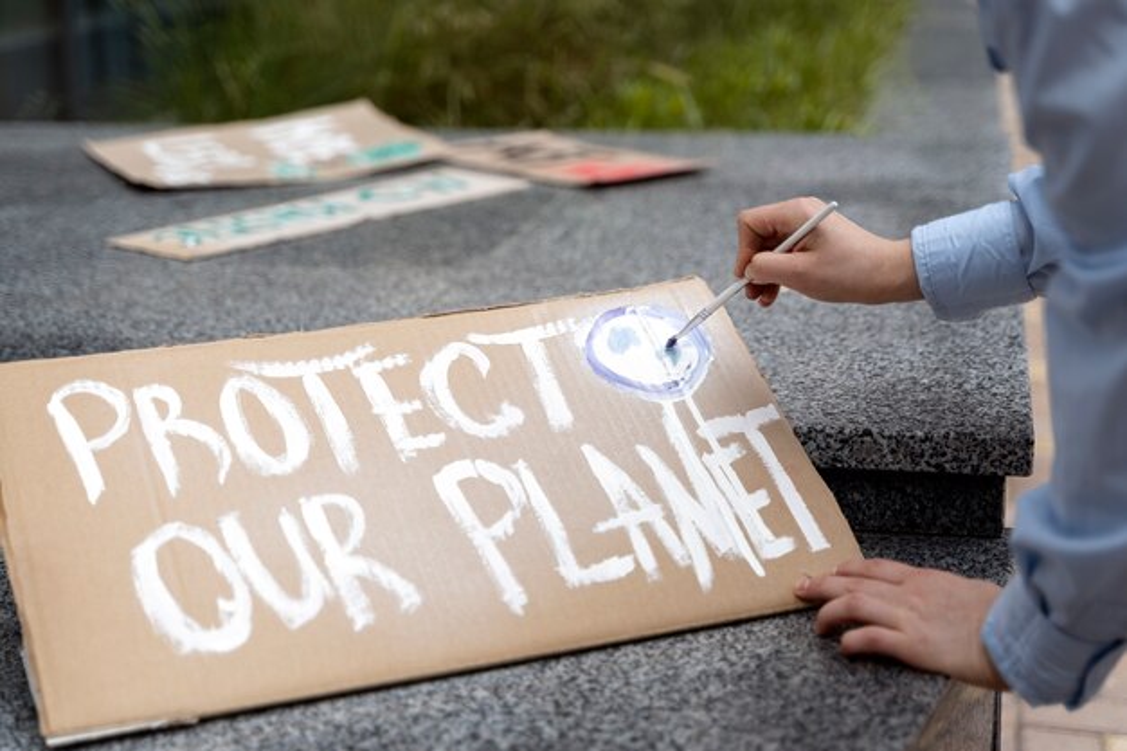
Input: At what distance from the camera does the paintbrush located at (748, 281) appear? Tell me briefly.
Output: The paintbrush located at (748, 281) sits 1.62 m from the camera.
